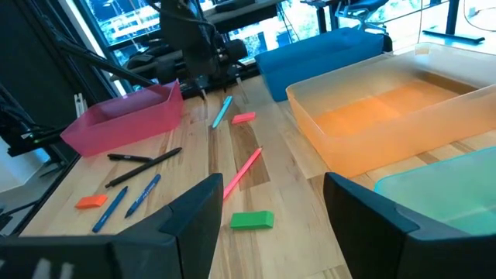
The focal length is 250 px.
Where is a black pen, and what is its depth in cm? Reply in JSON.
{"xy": [174, 151], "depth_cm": 47.4}
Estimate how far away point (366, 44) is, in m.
0.504
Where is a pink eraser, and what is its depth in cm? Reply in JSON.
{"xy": [243, 117], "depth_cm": 51.8}
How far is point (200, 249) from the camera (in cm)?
7.5
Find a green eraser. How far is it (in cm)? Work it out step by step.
Pixel: (246, 220)
Edge pixels: (231, 222), (274, 219)
Size in the image = √((274 − 231)² + (222 − 219)²) = 43 px
Real size ≈ 5.1 cm
Distance = focal length × real size ÷ size in the image = 250 × 5.1 ÷ 43 = 29.7 cm
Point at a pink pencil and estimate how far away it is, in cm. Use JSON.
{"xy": [250, 161], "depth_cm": 38.7}
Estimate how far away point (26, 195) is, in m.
2.287
